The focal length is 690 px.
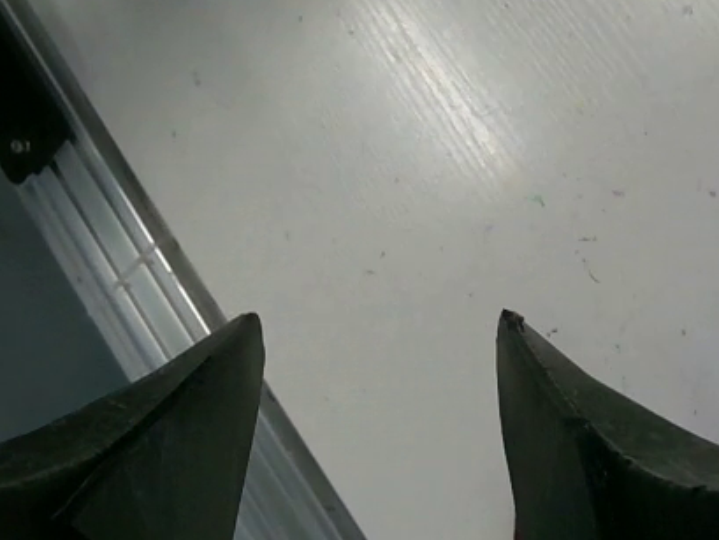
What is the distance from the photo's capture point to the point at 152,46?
445 millimetres

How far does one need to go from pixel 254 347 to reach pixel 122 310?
0.384 meters

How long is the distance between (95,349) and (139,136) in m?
0.167

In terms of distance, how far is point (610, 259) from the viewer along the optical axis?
13.06 inches

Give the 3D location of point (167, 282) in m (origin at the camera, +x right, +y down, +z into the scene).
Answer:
(-0.129, 0.008, 0.476)

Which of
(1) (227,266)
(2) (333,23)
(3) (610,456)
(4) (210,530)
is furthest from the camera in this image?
(1) (227,266)

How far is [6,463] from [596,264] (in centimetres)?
30.3

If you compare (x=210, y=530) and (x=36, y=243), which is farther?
(x=36, y=243)

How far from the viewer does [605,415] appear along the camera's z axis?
3.52 inches

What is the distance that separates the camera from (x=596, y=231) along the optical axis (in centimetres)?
33.2

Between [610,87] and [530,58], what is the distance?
0.137ft

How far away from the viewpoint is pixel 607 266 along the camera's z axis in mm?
333

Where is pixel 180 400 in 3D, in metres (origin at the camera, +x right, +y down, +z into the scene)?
(-0.025, 0.018, 0.100)

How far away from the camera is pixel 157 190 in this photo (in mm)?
466

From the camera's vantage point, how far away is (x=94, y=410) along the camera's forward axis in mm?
97

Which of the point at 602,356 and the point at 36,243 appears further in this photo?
the point at 36,243

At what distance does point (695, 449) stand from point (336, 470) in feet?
1.253

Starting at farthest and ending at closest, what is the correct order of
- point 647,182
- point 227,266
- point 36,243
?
point 36,243 → point 227,266 → point 647,182

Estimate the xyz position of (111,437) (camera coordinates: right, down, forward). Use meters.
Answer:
(-0.030, 0.020, 0.087)

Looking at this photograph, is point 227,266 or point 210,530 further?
point 227,266

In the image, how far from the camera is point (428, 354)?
39.2 cm

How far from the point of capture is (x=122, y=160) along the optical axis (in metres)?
0.478

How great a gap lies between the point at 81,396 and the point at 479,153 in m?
0.368
